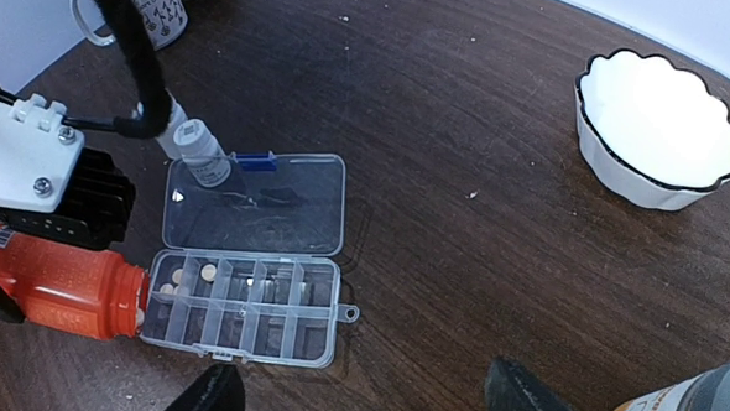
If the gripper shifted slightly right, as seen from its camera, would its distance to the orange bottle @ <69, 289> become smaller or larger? larger
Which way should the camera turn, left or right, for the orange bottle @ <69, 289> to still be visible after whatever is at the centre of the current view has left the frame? left
